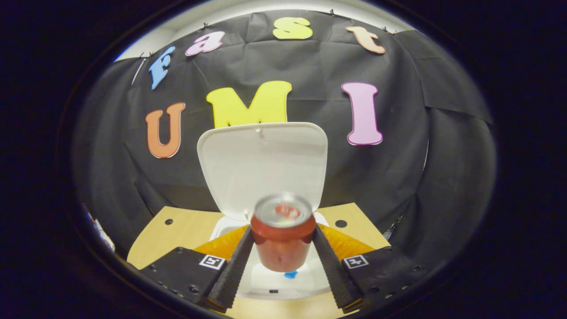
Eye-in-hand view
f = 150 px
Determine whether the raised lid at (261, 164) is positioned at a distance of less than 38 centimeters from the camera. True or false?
True.
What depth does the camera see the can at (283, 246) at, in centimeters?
That's 10.4 centimeters.
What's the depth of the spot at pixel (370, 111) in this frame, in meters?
Approximately 0.465 meters.
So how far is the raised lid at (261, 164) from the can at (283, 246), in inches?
Somewhere around 5.2 inches.
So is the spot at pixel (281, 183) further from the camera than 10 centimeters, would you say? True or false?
True.
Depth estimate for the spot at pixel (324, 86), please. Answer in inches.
The spot at pixel (324, 86) sits about 18.4 inches away.
